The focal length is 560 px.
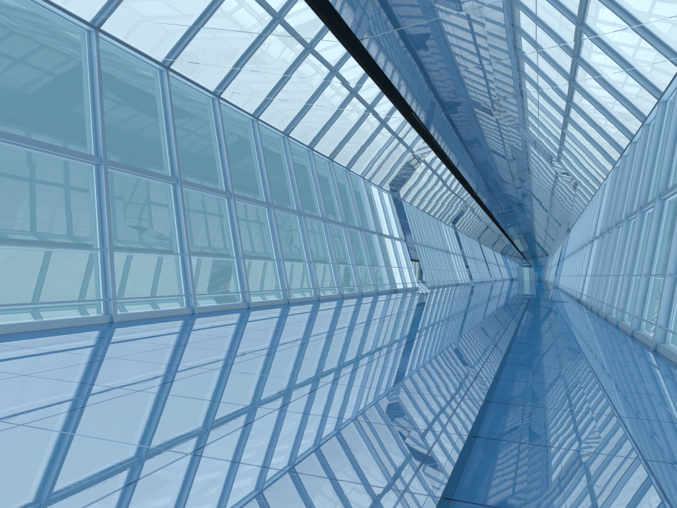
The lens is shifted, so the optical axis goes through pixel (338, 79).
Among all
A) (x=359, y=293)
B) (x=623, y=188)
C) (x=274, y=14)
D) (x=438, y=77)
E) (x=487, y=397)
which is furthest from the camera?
(x=359, y=293)

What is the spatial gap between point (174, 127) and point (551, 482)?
9.27 meters

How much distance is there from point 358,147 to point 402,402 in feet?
39.1

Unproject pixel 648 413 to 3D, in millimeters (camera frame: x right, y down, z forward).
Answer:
(2097, 2257, 3789)

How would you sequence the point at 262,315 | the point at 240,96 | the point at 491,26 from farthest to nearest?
the point at 240,96 > the point at 262,315 > the point at 491,26

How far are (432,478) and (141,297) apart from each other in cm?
696

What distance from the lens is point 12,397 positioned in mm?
3448

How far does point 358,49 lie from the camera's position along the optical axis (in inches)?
303

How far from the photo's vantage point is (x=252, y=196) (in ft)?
121

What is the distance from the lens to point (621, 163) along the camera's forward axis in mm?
17100

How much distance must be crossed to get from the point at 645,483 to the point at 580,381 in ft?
8.60

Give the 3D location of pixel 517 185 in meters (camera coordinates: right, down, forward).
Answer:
(6.32, 3.74, 19.77)

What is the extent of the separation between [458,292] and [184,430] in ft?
81.0

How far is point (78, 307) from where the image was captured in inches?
1649

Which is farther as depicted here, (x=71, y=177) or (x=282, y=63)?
(x=71, y=177)

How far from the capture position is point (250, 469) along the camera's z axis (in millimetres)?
2425

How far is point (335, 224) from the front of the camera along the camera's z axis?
60.6ft

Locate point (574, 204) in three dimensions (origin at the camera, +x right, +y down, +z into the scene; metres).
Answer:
(8.97, 4.75, 21.25)

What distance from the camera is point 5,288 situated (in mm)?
44676

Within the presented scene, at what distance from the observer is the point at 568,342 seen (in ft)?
25.3

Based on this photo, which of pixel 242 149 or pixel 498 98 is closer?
pixel 498 98

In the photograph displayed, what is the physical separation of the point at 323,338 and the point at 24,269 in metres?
46.9

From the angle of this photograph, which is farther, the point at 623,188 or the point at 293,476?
the point at 623,188
